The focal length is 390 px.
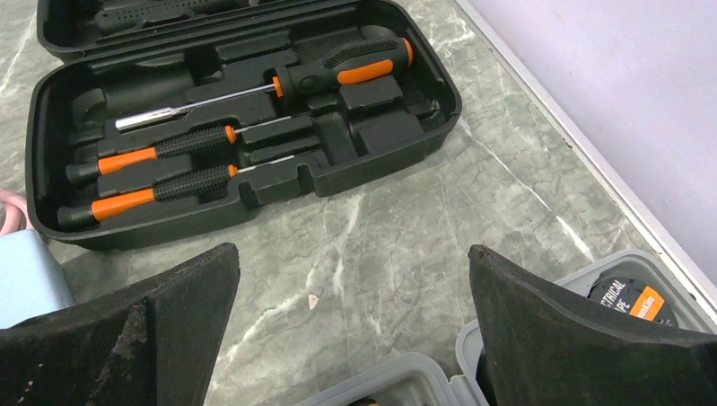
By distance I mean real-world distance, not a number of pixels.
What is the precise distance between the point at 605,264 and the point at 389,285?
11.3 cm

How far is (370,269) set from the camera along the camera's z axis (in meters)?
0.22

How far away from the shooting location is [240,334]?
0.20 meters

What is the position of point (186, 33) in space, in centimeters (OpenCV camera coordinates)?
(-12.6, -12.3, 28.5)

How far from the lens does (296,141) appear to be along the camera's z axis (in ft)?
0.79

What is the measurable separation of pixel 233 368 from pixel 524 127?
0.24m

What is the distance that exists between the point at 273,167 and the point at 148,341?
140 mm

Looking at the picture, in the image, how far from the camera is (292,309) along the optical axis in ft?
0.69

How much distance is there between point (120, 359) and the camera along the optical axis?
7.9cm

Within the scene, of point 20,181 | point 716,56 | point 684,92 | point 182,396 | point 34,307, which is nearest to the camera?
point 182,396

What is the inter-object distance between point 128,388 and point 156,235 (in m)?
0.15

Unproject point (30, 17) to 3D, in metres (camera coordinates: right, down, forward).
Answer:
(-0.283, -0.159, 0.339)

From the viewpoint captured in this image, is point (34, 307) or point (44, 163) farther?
point (44, 163)

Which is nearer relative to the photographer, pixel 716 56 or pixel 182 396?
pixel 182 396

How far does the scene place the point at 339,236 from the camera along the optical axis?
23.2cm

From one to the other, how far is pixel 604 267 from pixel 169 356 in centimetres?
20.3

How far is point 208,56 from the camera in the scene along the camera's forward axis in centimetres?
28.3

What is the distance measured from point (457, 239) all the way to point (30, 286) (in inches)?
8.37

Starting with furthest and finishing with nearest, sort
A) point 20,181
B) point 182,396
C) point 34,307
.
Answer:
1. point 20,181
2. point 34,307
3. point 182,396

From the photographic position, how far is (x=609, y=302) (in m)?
0.19

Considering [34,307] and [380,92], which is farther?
[380,92]

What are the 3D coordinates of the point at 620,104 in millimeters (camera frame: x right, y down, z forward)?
(186, -70, 270)

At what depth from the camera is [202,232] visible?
0.744ft
